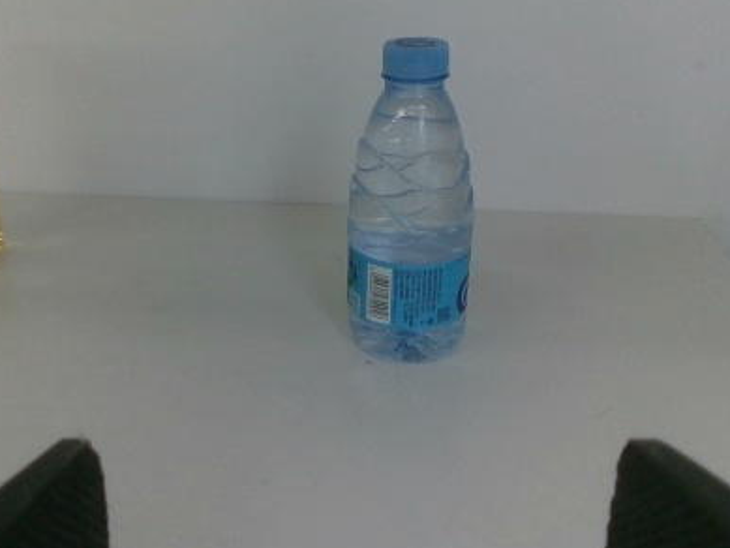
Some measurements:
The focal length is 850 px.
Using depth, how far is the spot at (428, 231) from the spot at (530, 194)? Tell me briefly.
About 243 mm.
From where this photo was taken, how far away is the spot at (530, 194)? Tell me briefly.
Approximately 641 mm.
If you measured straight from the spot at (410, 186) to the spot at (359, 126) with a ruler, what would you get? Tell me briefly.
Roughly 226 mm in a straight line.
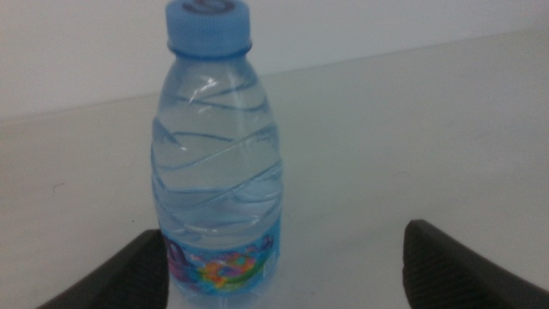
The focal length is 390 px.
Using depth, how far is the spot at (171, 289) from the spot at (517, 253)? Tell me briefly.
About 235 mm.
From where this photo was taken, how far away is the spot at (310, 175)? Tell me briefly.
Approximately 342 mm.
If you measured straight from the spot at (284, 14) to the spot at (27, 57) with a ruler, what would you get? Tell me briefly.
Roughly 270 mm in a straight line.
